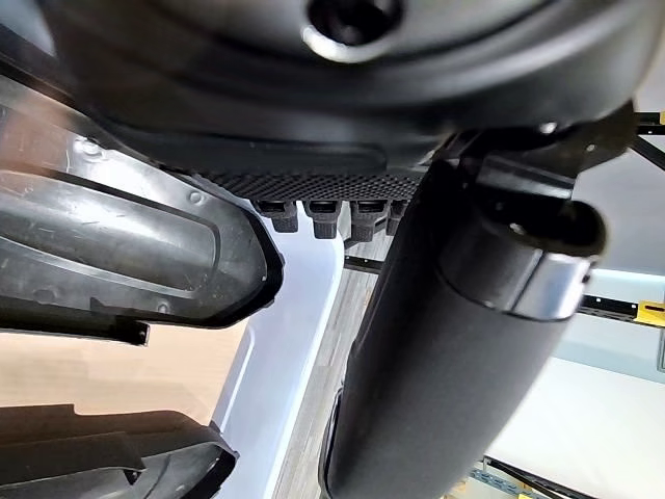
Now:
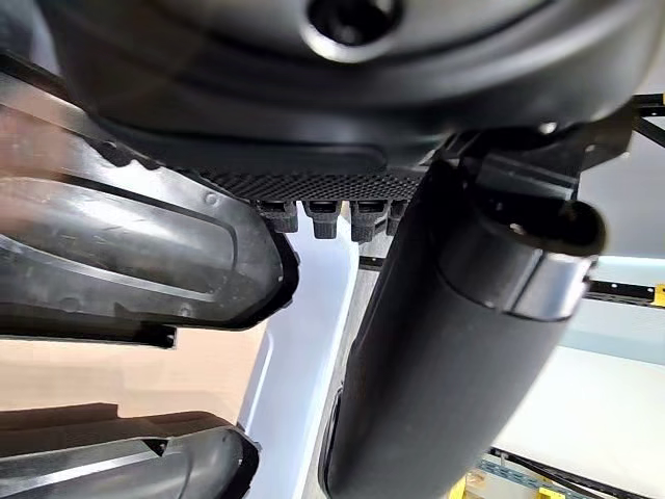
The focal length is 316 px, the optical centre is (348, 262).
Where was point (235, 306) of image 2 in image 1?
[215, 303]
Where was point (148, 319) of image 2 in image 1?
[123, 314]
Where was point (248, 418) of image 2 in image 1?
[224, 415]
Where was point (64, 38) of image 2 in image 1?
on the gripper
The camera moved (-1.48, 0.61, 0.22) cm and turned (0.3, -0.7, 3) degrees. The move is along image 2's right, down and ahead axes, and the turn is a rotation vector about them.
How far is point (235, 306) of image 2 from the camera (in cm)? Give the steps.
Match in image 1: (215, 303)
Lens distortion: small
Without the rotation = (215, 303) rotated by (-0.3, 0.7, -3) degrees = (222, 311)
Shift in x = 222 - 235 = -13 px
Pixels from centre = 222 - 348 = -126 px
Depth = (focal length · move right - pixels from centre · move ahead) / shift = (316 · (-1.48) - (-126) · 0.22) / (-13) = (-467.68 - (-27.72)) / (-13) = -439.96 / (-13) = 33.8 cm
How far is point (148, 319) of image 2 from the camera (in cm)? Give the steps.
Match in image 1: (123, 314)
Lens distortion: small
Without the rotation = (123, 314) rotated by (-0.3, 0.7, -3) degrees = (132, 327)
Shift in x = 132 - 148 = -16 px
Pixels from centre = 132 - 348 = -216 px
Depth = (focal length · move right - pixels from centre · move ahead) / shift = (316 · (-1.48) - (-216) · 0.22) / (-16) = (-467.68 - (-47.52)) / (-16) = -420.16 / (-16) = 26.3 cm
